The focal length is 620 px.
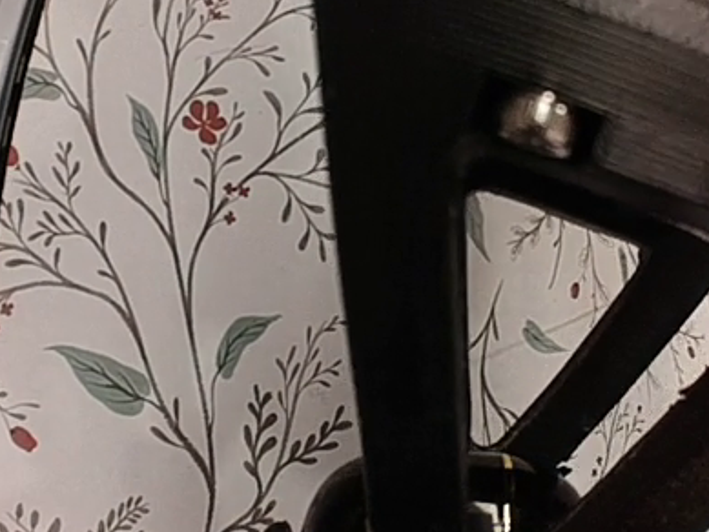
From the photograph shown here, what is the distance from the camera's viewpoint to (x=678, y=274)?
0.092 metres

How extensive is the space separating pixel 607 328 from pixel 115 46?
0.185 metres

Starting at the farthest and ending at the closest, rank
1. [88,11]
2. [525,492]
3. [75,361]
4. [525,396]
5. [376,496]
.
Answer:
[525,396]
[88,11]
[75,361]
[525,492]
[376,496]

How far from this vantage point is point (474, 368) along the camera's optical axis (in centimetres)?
23.9

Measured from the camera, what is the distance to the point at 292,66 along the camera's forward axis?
0.756 ft

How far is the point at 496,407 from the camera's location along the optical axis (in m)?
0.240

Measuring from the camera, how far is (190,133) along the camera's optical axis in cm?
20.6

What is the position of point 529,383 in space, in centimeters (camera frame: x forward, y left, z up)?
(25.0, -7.2, -5.0)

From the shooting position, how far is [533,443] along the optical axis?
0.321ft

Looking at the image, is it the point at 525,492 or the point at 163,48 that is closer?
the point at 525,492

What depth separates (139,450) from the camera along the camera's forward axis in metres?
0.178

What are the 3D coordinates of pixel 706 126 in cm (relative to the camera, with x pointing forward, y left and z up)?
(4.1, -2.6, 1.0)

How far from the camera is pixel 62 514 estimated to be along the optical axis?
16.3cm

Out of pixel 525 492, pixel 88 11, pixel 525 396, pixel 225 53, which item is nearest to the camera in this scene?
pixel 525 492

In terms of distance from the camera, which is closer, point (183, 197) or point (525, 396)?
point (183, 197)

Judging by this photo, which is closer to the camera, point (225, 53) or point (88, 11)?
point (88, 11)

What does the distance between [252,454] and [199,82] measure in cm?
12.8

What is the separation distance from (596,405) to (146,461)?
13.8 cm

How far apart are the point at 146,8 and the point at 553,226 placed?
198mm

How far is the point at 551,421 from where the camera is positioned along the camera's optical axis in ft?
0.319

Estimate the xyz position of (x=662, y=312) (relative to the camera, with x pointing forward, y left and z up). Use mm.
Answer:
(93, -50, -8)

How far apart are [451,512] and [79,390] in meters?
0.147
